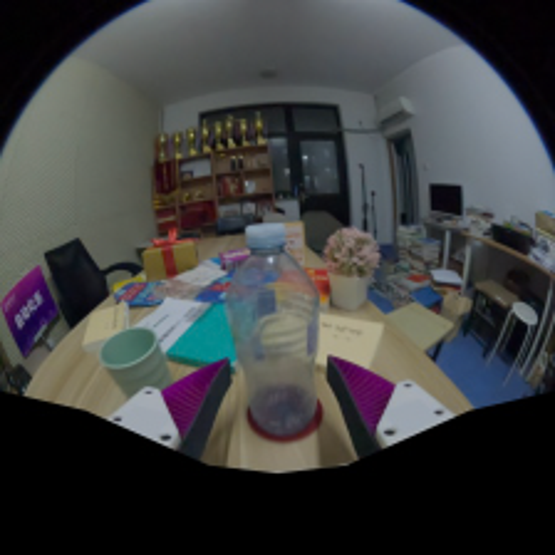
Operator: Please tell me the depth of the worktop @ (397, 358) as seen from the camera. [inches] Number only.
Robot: 11.3
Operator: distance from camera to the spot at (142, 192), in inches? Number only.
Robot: 96.6
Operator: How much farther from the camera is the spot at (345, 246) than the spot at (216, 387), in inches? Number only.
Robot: 11.6
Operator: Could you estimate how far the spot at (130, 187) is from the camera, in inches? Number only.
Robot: 83.1
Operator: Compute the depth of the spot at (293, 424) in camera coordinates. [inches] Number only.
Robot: 7.3
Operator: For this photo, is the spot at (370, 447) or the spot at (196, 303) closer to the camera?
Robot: spot at (370, 447)
